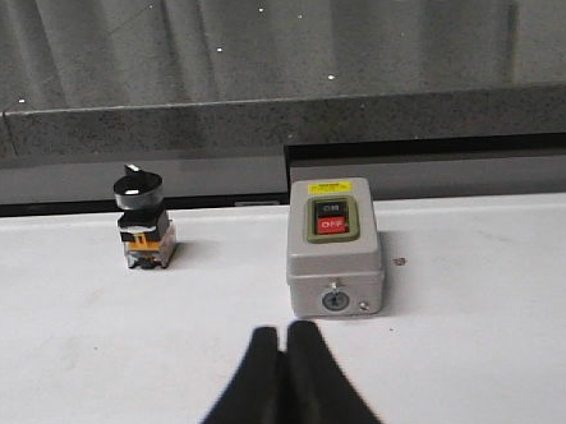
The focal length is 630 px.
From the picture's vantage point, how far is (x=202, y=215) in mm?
524

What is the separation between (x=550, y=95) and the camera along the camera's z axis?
0.458 m

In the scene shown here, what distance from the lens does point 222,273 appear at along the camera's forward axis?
1.468 feet

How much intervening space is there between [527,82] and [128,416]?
355 mm

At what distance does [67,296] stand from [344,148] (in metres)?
0.241

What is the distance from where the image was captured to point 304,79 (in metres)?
0.517

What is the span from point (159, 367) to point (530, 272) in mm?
244

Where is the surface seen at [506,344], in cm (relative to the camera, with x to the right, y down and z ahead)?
(12.6, 7.5, 35.9)

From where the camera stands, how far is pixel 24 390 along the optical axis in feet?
1.194

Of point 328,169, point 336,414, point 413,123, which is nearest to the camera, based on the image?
point 336,414

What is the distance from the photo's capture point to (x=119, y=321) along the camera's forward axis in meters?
0.411

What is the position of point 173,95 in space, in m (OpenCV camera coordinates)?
(-0.089, -0.095, 0.507)

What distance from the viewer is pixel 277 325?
393mm

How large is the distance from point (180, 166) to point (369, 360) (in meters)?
0.247

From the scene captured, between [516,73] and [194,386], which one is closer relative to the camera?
[194,386]

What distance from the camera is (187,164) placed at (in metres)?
0.523

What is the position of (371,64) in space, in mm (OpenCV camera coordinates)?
(76, -127, 538)

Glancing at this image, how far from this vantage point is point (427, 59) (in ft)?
1.756

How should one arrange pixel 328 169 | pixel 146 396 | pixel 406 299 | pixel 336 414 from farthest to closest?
pixel 328 169 → pixel 406 299 → pixel 146 396 → pixel 336 414

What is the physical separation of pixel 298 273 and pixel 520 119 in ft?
0.717

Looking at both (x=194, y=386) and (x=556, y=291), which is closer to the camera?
(x=194, y=386)

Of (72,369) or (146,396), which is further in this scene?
(72,369)

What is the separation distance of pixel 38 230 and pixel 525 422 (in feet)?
1.295
